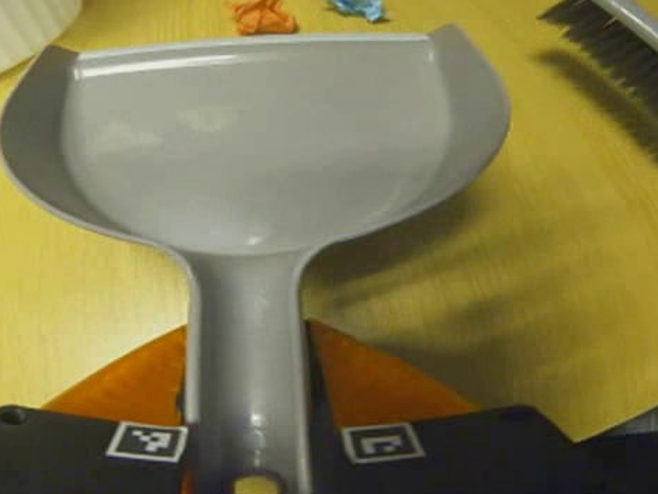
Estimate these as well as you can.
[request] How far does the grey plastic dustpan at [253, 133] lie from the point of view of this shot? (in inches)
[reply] roughly 7.2 inches
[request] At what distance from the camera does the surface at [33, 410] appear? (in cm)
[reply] roughly 7.5 centimetres
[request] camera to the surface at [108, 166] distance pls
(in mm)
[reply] roughly 171 millimetres
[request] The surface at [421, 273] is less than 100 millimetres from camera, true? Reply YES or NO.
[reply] NO
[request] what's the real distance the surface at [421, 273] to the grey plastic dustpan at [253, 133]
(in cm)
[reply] roughly 10.8 centimetres
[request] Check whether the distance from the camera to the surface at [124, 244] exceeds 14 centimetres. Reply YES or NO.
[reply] YES
